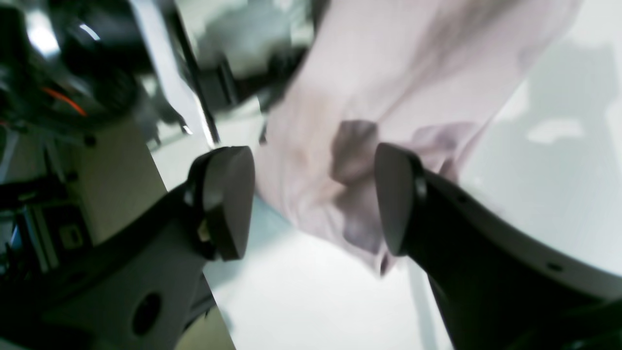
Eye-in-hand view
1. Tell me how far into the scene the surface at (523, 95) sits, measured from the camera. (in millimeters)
143 mm.
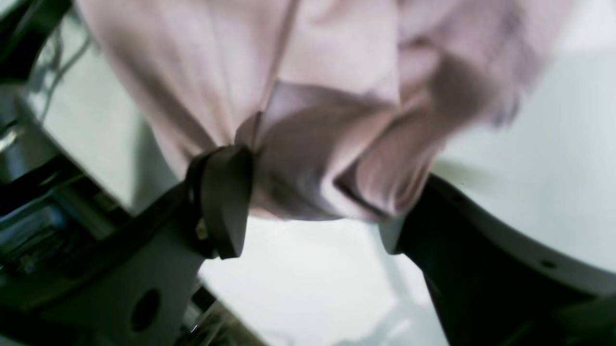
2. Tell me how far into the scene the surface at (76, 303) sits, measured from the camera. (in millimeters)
46 mm.
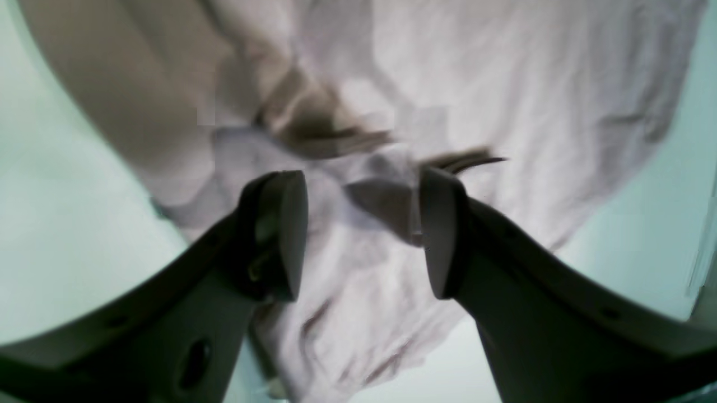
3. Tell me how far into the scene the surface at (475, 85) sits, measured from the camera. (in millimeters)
174 mm.
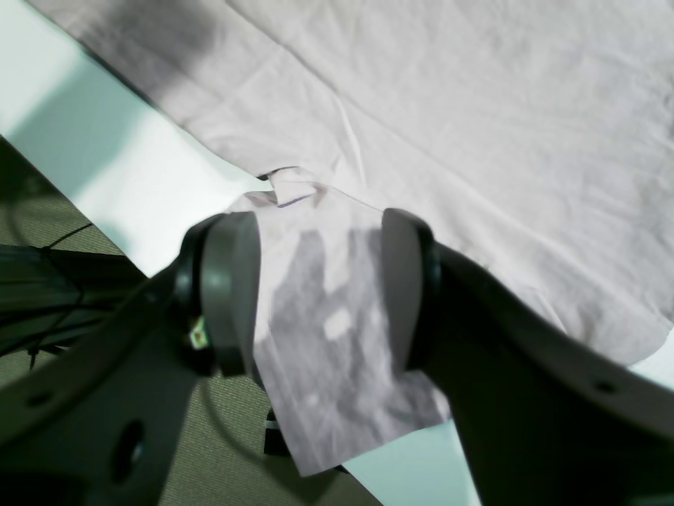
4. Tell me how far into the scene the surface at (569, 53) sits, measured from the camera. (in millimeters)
253 mm.
